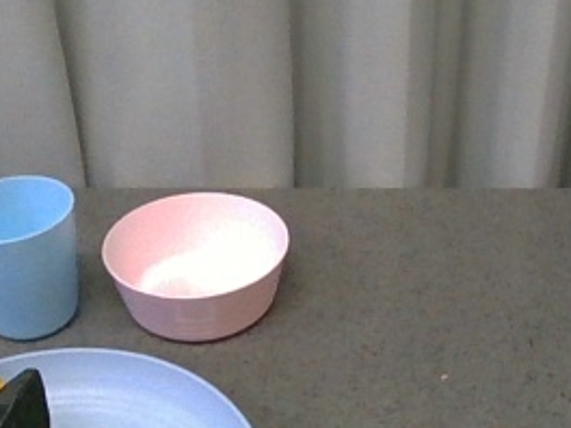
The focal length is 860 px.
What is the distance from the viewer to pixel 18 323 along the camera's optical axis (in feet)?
1.786

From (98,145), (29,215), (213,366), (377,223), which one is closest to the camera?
(213,366)

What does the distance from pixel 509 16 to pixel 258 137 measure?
217mm

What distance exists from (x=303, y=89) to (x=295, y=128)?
0.116ft

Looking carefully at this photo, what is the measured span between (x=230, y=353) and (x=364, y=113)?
242 mm

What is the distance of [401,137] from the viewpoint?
0.689 metres

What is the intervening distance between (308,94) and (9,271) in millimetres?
287

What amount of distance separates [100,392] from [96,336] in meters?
0.069

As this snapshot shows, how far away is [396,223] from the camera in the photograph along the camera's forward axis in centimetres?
66.5

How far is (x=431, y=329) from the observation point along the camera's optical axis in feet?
1.798

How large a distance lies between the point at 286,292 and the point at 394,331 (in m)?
0.083

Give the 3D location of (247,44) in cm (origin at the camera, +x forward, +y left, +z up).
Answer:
(65.0, 2.8, 12.8)

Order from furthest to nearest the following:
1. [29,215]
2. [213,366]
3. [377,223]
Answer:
[377,223], [29,215], [213,366]

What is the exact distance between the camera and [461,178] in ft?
2.435

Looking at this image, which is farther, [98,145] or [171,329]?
[98,145]

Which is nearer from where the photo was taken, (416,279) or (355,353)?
(355,353)

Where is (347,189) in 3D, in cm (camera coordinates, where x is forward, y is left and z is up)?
(71.0, -5.1, 2.1)

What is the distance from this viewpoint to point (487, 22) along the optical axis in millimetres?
665

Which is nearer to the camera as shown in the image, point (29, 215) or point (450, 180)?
point (29, 215)

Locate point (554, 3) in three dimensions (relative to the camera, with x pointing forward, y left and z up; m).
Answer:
(0.629, -0.200, 0.157)

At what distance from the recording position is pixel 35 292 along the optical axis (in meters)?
0.533

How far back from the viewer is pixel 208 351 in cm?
53.7

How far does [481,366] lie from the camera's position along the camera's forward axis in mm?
516
